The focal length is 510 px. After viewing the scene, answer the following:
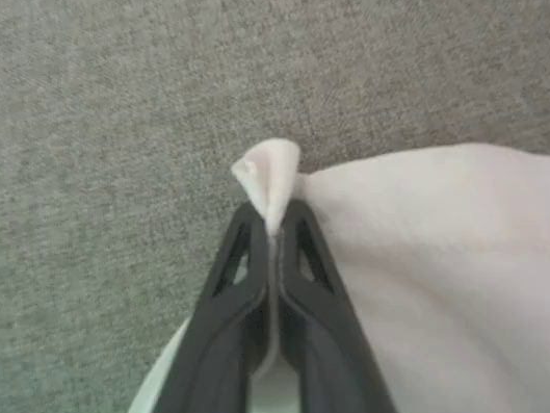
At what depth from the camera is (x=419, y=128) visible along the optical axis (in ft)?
0.35

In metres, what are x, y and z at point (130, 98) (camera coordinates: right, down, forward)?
(-0.034, -0.025, 0.117)

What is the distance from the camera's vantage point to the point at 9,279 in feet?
0.38

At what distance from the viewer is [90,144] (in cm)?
11.7

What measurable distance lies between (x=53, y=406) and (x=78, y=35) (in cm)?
8.3

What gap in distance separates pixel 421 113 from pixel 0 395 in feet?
0.35

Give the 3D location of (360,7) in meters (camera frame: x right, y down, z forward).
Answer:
(0.019, -0.045, 0.112)

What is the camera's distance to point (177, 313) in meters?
0.11

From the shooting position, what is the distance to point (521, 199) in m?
0.10

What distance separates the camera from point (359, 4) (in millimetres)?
112

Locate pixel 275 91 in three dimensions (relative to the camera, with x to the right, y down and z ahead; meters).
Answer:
(0.000, -0.026, 0.112)

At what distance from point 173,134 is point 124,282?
0.109 ft

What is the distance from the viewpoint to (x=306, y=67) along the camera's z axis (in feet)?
0.37

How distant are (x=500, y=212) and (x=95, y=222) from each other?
84mm

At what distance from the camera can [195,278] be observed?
0.356 feet

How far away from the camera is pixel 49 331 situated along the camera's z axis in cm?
11.2

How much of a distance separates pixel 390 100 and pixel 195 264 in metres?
0.05
